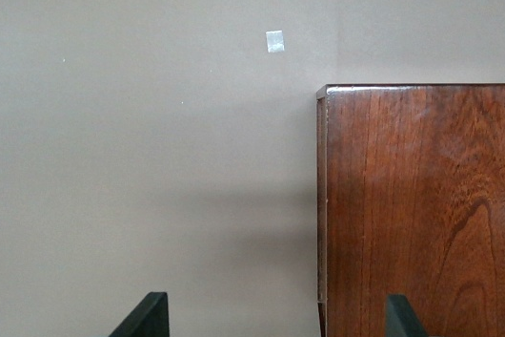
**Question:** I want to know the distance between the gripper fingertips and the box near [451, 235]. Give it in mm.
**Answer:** I'd put it at 265 millimetres.

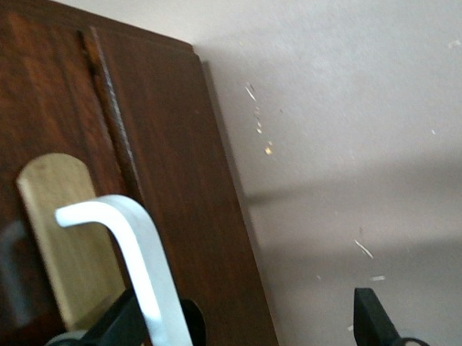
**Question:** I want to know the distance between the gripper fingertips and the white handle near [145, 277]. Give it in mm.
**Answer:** I'd put it at 57 millimetres.

